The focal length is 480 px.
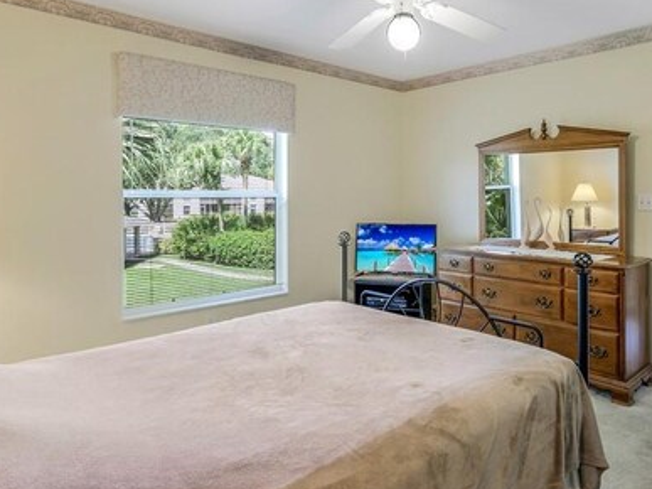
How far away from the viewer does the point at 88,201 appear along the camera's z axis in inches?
129

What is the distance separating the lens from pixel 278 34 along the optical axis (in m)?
3.46

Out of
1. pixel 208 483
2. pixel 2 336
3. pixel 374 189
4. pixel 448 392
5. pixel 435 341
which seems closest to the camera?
pixel 208 483

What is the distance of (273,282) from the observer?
4189 mm

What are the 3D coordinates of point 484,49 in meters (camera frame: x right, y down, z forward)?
(1.27, -1.57, 3.58)

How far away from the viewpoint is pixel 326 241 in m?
4.36

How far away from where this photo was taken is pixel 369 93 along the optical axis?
14.9 ft

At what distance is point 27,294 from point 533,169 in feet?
11.6

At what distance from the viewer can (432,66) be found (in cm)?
415

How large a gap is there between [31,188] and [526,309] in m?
3.23

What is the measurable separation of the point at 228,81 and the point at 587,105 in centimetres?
272

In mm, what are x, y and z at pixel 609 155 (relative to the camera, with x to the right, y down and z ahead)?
(2087, -649, 3185)

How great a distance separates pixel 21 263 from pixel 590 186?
12.3ft

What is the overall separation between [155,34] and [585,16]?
2864 mm

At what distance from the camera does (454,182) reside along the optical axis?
4404mm

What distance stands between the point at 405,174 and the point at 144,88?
2.55m

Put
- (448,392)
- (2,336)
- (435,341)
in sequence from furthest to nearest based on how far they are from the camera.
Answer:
(2,336) > (435,341) > (448,392)

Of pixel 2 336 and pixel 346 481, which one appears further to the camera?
pixel 2 336

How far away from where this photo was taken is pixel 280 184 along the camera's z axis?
162 inches

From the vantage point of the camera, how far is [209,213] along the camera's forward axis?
3.83 metres

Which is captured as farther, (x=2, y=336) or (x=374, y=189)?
(x=374, y=189)

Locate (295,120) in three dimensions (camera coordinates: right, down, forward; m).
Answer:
(-0.23, -1.05, 4.06)

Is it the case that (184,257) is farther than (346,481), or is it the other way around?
(184,257)
